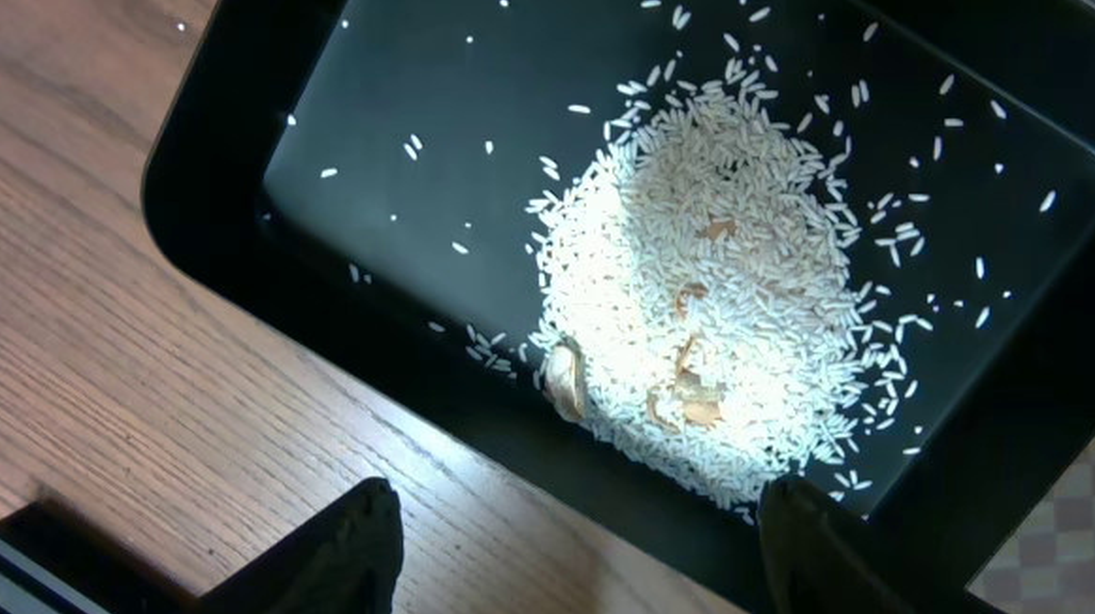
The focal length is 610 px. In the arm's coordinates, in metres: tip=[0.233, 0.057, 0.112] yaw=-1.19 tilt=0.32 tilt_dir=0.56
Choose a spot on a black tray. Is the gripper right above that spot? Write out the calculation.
Black tray: at (1033, 377)
Going straight down, the gripper lands at: (593, 341)
Gap right in the image ≈ 0.140 m
Gap up in the image ≈ -0.006 m
Image right, in the arm's axes = (cos(yaw), sin(yaw)) = (cos(-1.19), sin(-1.19)) = (0.372, -0.928)
Image up, in the arm's axes = (-sin(yaw), cos(yaw)) = (0.928, 0.372)
Move = gap right · image right + gap up · image up = 0.140 · (0.372, -0.928) + (-0.006) · (0.928, 0.372) = (0.047, -0.132) m
Target = tip + move = (0.233, 0.057) + (0.047, -0.132) = (0.280, -0.075) m
Length of the move = √(0.047² + (-0.132)²) = 0.140 m
Lined up (within 0.02 m)? 0.140 ≥ 0.02, so no
